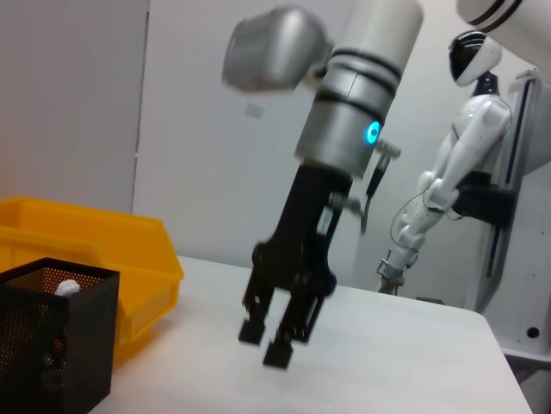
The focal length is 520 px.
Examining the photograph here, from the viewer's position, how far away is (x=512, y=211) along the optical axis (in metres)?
1.947

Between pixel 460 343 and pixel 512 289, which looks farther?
pixel 512 289

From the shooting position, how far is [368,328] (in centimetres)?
68.8

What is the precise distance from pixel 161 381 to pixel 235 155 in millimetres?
479

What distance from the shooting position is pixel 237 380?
510 millimetres

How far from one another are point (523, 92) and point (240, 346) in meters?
1.760

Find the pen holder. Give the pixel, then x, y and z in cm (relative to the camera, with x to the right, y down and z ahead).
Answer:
(51, 336), at (-15.6, 9.1, 37.8)

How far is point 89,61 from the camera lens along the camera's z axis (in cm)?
74.1

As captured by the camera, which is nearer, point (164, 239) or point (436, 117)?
point (164, 239)

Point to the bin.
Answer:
[103, 251]

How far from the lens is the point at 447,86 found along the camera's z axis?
2.395 metres

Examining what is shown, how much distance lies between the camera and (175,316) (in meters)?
0.649

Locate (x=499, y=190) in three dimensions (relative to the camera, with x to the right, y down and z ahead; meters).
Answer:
(0.846, -0.070, 1.951)

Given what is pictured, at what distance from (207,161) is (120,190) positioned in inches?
6.06

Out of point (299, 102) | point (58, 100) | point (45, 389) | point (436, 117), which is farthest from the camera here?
point (436, 117)

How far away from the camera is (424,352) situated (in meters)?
0.634

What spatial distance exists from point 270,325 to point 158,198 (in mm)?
380

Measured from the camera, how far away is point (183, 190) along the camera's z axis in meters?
0.923

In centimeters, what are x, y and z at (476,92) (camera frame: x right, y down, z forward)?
(79.3, -44.9, 203.7)
